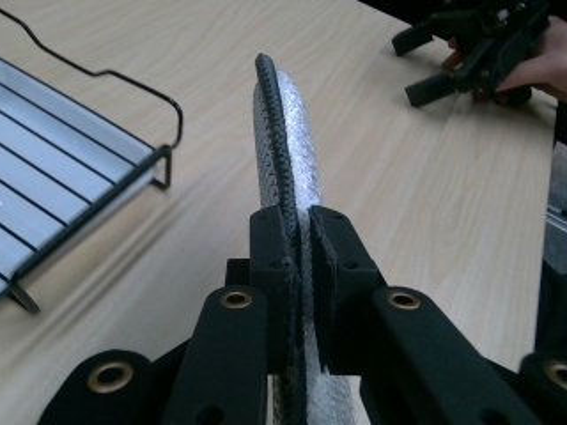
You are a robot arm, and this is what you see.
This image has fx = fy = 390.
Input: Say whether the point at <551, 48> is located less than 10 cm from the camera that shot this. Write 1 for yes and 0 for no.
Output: 0
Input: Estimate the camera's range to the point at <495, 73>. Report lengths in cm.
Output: 34.0 cm.
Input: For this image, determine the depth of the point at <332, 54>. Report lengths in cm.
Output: 41.9 cm.
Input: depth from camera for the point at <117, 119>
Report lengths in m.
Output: 0.287 m.
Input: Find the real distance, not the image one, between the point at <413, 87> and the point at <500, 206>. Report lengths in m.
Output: 0.134 m.
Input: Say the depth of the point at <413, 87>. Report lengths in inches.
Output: 14.6 in.
